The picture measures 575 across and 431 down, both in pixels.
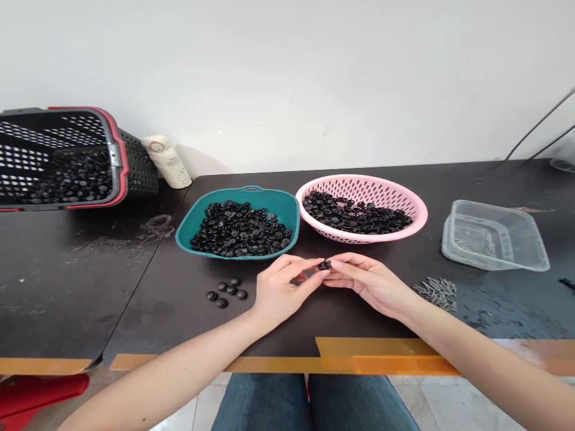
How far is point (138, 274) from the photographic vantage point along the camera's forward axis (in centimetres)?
35.3

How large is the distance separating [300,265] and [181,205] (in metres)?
0.407

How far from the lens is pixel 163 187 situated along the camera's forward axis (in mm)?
551

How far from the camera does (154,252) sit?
392mm

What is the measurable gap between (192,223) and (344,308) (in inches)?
13.15

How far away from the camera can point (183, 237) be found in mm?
331

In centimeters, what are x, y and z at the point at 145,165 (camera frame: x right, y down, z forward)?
(-35.8, -16.7, 46.8)

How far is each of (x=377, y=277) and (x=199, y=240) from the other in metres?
0.296

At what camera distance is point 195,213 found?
38.4 cm

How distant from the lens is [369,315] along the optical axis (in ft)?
1.082

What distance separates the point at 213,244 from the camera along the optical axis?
366 millimetres

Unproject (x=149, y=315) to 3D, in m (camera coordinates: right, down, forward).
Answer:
(-0.223, 0.214, 0.298)

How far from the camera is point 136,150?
434 mm

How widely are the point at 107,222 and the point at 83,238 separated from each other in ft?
0.228

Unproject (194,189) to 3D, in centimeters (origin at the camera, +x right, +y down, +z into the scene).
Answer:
(-28.3, -10.7, 58.2)

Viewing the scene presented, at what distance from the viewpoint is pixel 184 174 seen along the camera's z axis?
1.785ft

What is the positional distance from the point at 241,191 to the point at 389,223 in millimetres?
308

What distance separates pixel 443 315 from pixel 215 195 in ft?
1.438
